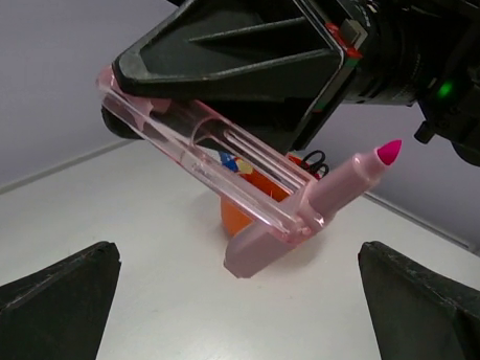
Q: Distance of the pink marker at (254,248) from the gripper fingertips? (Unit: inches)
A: About 0.7 inches from the pink marker at (254,248).
